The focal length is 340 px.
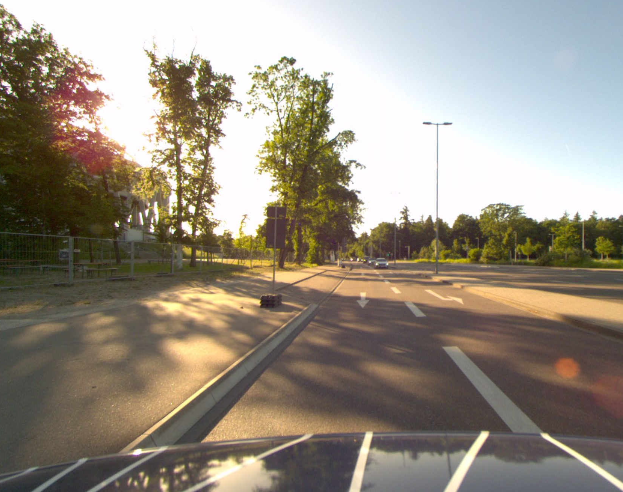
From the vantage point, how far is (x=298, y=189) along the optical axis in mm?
34030

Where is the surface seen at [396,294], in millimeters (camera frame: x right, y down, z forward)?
(3866, 2144, 14740)

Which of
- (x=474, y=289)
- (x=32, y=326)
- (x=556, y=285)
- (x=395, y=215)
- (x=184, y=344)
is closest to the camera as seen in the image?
(x=184, y=344)

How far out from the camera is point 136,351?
614 cm

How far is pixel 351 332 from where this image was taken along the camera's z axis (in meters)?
7.74

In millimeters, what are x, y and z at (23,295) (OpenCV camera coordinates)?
(-9537, 1708, 13480)

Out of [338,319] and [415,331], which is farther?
[338,319]

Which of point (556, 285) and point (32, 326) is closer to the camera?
point (32, 326)

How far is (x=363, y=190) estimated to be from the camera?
157 feet

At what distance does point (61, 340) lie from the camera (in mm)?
7036

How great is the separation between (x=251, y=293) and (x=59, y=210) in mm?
20351

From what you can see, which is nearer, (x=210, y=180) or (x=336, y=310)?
(x=336, y=310)

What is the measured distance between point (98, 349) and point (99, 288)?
10481 mm

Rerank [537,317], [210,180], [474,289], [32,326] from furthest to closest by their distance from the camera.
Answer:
1. [210,180]
2. [474,289]
3. [32,326]
4. [537,317]

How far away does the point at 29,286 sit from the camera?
16146 millimetres

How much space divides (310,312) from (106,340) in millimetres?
4954

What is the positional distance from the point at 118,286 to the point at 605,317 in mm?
17789

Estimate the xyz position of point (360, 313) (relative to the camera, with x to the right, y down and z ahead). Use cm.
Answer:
(157, 205, 1024)

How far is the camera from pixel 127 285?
16.9 m

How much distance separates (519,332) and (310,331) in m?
4.66

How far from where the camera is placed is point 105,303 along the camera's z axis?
464 inches

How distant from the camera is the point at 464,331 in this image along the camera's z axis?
692 centimetres

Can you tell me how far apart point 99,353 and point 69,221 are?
29.7m
